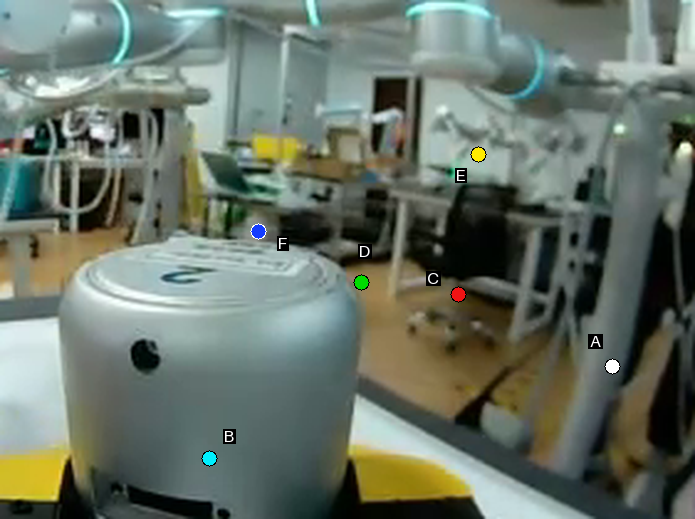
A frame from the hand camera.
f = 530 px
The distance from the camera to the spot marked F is 4.29 meters.
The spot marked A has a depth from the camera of 1.02 meters.
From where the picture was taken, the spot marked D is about 3.93 meters away.
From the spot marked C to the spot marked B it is 3.89 meters.
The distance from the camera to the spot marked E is 3.83 meters.
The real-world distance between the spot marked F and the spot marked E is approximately 1.88 meters.
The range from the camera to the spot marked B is 0.07 meters.
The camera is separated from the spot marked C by 3.85 meters.
